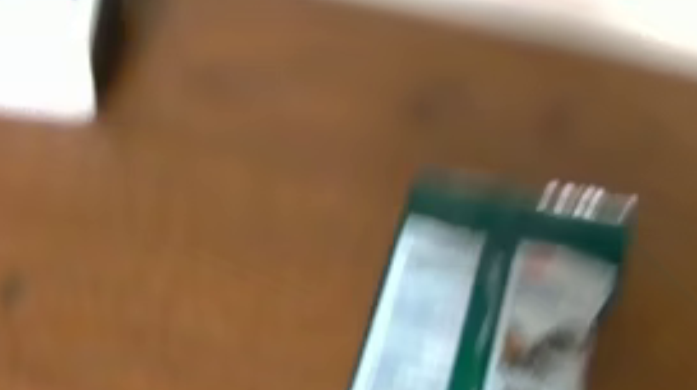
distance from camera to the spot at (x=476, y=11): 605 mm
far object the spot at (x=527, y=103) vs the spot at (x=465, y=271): the spot at (x=527, y=103)
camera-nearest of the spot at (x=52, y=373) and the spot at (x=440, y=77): the spot at (x=52, y=373)
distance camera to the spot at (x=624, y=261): 513 mm
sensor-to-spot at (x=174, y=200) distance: 518 mm
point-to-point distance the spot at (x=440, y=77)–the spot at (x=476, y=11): 68 mm
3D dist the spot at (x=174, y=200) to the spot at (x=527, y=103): 244 mm
